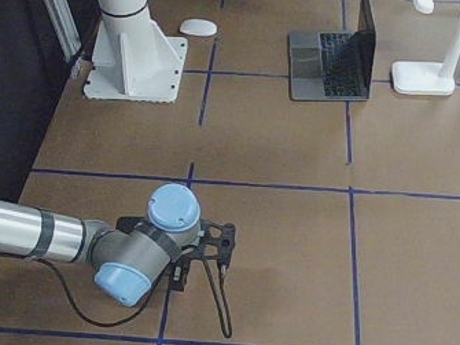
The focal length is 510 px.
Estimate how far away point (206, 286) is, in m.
1.091
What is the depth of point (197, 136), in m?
1.342
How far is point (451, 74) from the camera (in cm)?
142.8
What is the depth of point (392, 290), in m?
1.089
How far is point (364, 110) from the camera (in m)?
1.398
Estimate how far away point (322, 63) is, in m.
1.493
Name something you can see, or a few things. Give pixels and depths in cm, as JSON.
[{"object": "white computer mouse", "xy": [190, 26], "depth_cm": 157.8}, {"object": "white desk lamp", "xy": [438, 77], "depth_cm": 144.0}]
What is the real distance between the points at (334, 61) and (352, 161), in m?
0.377
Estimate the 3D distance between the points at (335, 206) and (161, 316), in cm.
47.6
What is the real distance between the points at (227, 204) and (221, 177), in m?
0.079
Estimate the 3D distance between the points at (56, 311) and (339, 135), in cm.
80.6
